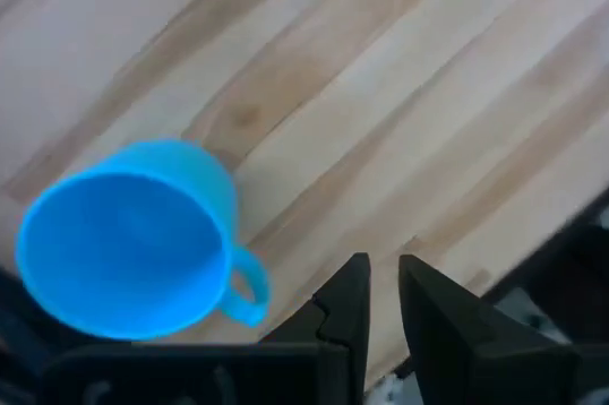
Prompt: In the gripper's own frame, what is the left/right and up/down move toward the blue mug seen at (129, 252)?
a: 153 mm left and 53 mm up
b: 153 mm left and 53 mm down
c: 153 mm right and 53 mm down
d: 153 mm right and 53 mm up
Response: b

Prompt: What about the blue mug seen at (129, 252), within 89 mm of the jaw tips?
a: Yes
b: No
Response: b

